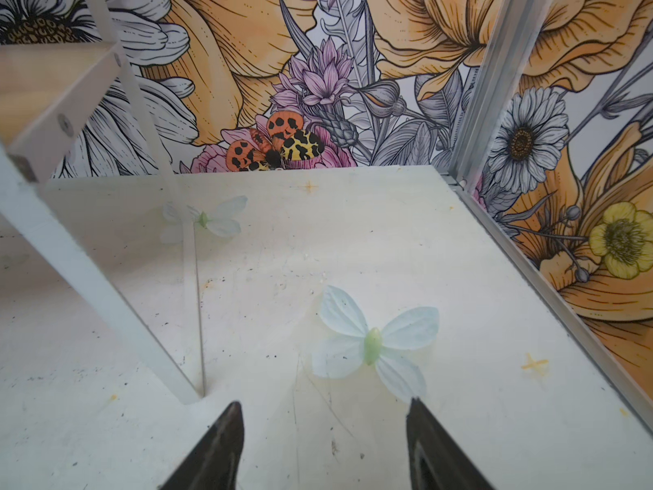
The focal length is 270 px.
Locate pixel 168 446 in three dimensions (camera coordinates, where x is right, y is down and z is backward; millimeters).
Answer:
(-98, 117, -164)

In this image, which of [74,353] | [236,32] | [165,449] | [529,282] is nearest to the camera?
[165,449]

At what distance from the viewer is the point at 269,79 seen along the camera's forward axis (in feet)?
1.231

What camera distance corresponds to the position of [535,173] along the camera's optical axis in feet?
1.147

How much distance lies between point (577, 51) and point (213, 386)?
455mm

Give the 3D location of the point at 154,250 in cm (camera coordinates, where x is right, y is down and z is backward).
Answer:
(-18.4, 0.6, -29.1)

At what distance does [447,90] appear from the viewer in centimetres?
41.0

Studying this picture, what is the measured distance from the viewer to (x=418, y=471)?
7.7cm

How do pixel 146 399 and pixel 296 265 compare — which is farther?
pixel 296 265

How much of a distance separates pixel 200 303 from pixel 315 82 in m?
0.308

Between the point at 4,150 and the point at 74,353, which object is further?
the point at 74,353

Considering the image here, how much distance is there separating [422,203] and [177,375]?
321mm

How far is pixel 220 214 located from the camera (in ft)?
1.108

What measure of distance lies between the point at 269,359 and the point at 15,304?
0.769ft

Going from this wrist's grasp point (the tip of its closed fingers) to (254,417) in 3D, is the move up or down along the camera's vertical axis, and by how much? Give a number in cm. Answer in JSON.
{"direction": "down", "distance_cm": 5.2}

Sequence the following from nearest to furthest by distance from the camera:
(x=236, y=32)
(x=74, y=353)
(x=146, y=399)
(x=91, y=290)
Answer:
(x=91, y=290) → (x=146, y=399) → (x=74, y=353) → (x=236, y=32)

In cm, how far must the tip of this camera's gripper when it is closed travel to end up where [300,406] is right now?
10.4

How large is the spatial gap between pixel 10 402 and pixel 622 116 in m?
0.532

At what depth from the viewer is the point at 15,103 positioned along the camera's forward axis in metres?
0.105

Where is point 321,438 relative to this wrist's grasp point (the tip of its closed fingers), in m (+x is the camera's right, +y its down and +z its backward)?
(-0.001, 0.060, -0.078)

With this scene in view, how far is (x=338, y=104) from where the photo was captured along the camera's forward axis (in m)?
0.404

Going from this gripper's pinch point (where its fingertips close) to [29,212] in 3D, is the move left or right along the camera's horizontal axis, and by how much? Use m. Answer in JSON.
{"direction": "left", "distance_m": 0.088}

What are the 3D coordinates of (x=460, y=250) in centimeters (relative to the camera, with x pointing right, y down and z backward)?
(14.7, 0.7, -30.1)

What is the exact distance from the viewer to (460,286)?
26.4 cm

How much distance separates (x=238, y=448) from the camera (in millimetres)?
82

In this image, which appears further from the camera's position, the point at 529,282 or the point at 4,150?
the point at 529,282

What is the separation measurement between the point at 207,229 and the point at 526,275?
0.344 m
